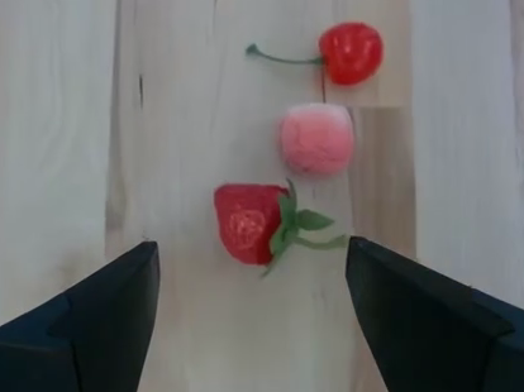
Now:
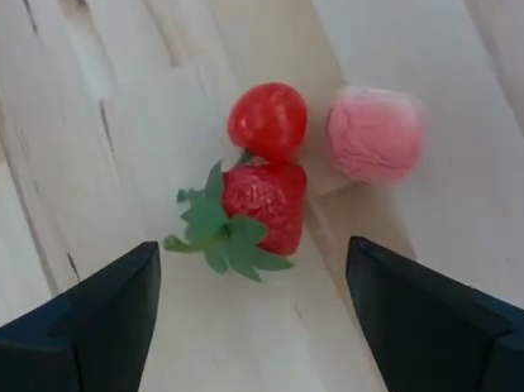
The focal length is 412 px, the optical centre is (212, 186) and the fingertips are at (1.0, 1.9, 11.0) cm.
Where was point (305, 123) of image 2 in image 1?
[379, 61]
